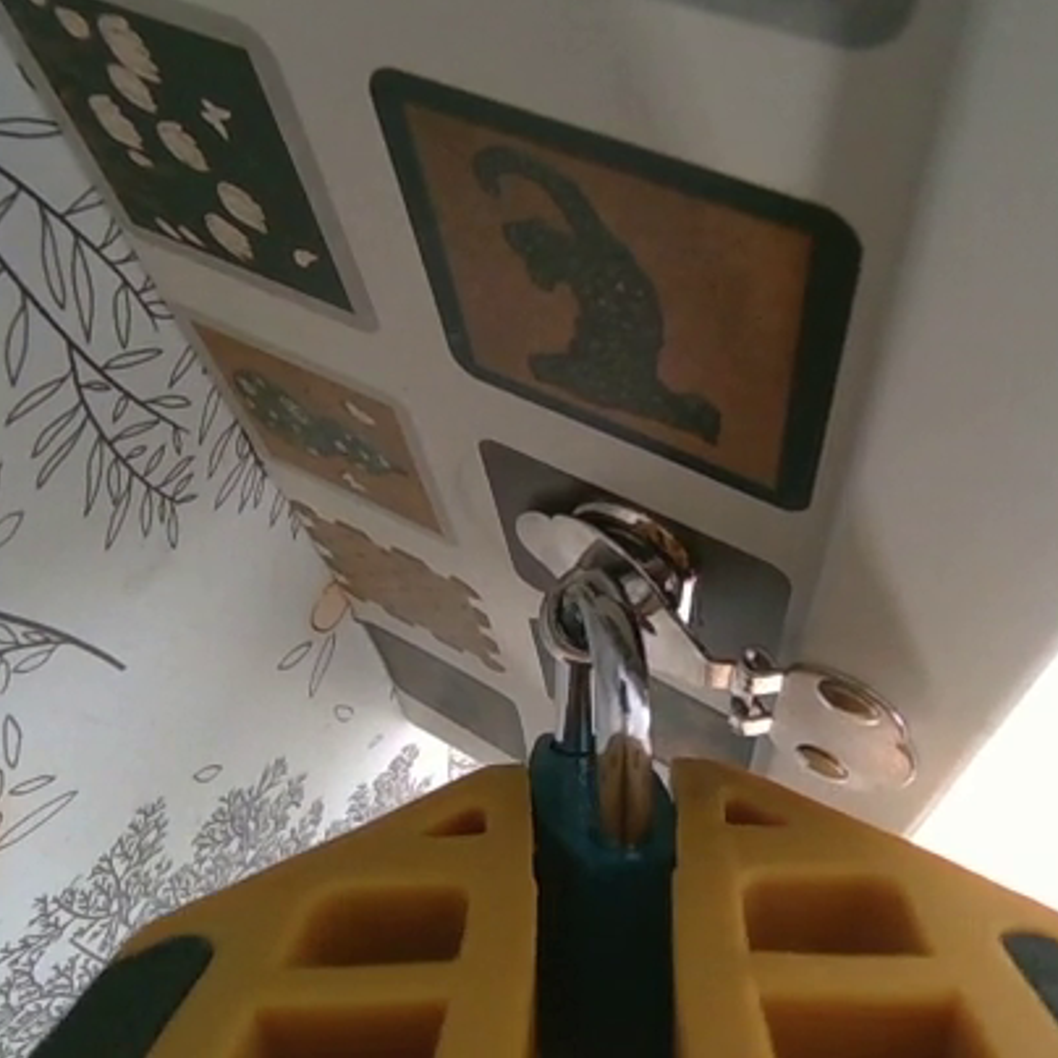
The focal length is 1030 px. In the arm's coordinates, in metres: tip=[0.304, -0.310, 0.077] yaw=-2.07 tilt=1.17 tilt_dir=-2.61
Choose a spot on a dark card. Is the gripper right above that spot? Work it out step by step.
Dark card: pixel (656, 297)
Where the gripper would land: (114, 578)
Offset right in the picture ≈ 0.017 m
Offset up in the picture ≈ 0.049 m
Picture right, in the arm's axes = (cos(yaw), sin(yaw)) = (cos(-2.07), sin(-2.07)) = (-0.479, -0.878)
Picture up, in the arm's axes = (-sin(yaw), cos(yaw)) = (0.878, -0.479)
Move = offset right × picture right + offset up × picture up = 0.017 × (-0.479, -0.878) + 0.049 × (0.878, -0.479) = (0.035, -0.038) m
New position = tip + move = (0.304, -0.310) + (0.035, -0.038) = (0.339, -0.348) m
Length of the move = √(0.035² + (-0.038)²) = 0.052 m
Lined up (within 0.02 m)? 0.052 ≥ 0.02, so no
